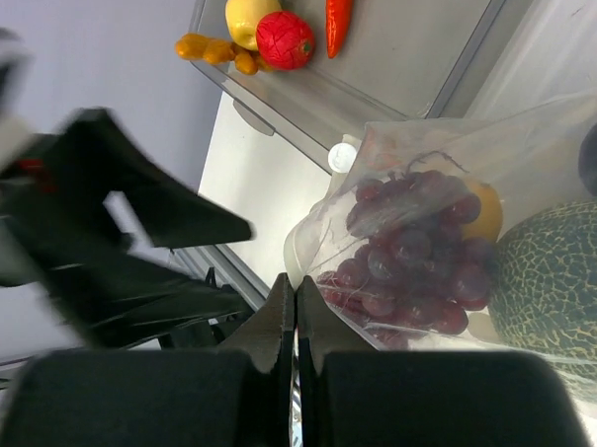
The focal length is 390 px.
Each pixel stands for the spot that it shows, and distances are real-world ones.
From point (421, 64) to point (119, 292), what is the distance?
339 mm

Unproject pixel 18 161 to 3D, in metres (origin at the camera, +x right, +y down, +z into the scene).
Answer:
(-0.136, -0.030, 0.187)

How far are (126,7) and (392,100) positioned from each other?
0.411 meters

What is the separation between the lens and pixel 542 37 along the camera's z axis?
0.994 ft

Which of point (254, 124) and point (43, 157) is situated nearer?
point (43, 157)

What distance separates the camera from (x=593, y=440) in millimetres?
278

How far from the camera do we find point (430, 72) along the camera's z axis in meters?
0.372

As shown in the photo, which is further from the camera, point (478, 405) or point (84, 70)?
point (84, 70)

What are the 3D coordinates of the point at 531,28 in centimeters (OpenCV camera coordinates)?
(18.6, -15.6, 30.8)

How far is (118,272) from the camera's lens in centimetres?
18.6

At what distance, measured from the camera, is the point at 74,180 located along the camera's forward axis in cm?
21.6

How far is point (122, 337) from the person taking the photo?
0.211m

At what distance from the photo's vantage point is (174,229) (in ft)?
0.857

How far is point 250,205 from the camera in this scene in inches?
23.39

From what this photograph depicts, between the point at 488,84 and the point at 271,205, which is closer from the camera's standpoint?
the point at 488,84

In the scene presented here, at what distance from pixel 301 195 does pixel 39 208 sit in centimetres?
35.6

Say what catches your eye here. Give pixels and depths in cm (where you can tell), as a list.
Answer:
- yellow fruit (249, 11): 46.8 cm
- red-orange carrot (338, 16): 42.7 cm
- grapes (407, 260)
- red ball (285, 38): 43.8 cm

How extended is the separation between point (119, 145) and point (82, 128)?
0.021 meters
